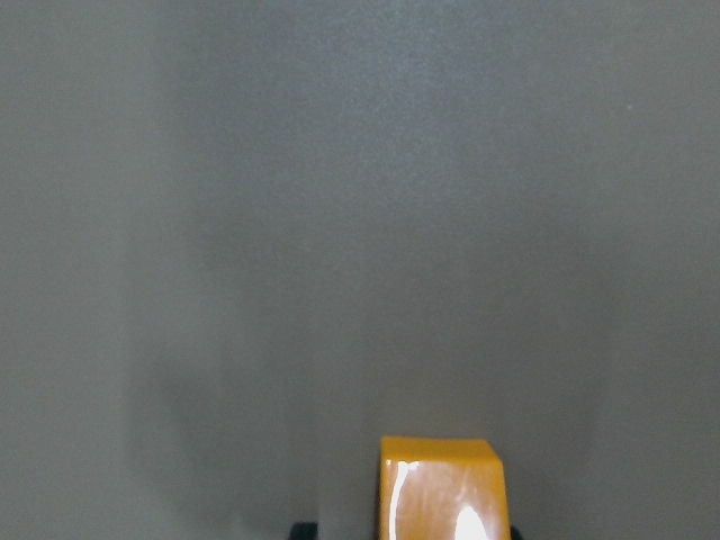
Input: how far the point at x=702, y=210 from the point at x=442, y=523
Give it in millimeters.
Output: 118 mm
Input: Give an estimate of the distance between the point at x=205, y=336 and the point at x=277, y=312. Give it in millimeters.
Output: 23 mm
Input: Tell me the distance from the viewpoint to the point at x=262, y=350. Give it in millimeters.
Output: 158 mm
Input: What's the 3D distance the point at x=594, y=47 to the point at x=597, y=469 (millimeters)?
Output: 127 mm
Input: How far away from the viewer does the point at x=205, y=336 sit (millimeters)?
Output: 158 mm
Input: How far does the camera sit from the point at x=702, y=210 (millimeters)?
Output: 156 mm
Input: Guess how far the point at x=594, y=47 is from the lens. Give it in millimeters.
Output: 158 mm
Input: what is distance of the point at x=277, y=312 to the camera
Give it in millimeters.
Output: 158 mm
